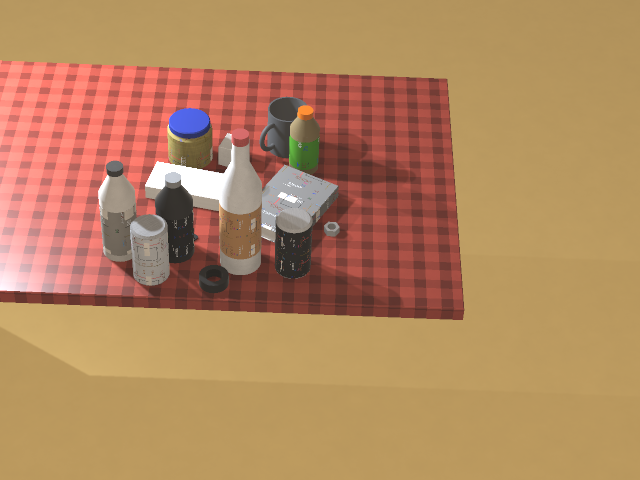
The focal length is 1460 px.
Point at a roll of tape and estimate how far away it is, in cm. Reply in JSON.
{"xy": [213, 284], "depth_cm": 262.9}
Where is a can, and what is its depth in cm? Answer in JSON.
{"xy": [293, 243], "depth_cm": 260.8}
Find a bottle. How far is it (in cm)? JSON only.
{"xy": [116, 213], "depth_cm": 260.8}
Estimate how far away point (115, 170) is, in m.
2.567
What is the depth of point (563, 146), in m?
4.289
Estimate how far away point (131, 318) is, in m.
3.720
